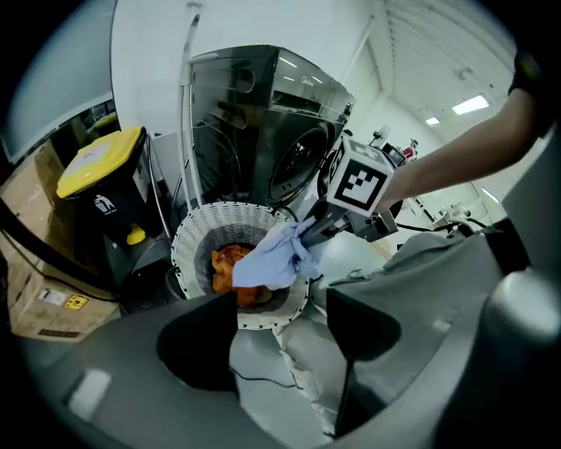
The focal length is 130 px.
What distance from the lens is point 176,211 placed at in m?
0.689

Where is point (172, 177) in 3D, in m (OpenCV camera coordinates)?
(-0.625, -0.288, 0.612)

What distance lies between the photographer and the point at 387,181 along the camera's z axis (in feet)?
0.413

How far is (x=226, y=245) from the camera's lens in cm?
63.1

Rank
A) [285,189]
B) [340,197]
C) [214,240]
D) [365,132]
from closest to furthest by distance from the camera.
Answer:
[340,197]
[214,240]
[285,189]
[365,132]

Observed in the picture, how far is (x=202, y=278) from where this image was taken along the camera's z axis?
0.429 metres

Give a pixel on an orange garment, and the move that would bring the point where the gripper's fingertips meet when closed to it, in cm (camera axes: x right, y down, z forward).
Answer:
[225,263], offset (-22.6, 9.0, 38.4)

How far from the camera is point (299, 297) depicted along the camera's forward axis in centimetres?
35.0

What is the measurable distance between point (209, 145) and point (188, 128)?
0.148 m

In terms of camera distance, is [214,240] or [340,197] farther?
[214,240]

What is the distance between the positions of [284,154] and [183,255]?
1.482 feet

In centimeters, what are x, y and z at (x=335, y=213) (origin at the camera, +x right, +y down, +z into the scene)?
(8.0, -2.0, 18.5)

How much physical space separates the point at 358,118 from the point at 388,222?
496.9 cm

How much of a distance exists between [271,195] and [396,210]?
1.908ft

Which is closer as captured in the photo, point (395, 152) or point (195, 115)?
point (195, 115)

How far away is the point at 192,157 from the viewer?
0.382 m

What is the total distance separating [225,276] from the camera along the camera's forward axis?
46.8 cm

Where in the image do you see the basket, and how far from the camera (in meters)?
(188, 237), 0.387 meters

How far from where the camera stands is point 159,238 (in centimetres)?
61.8
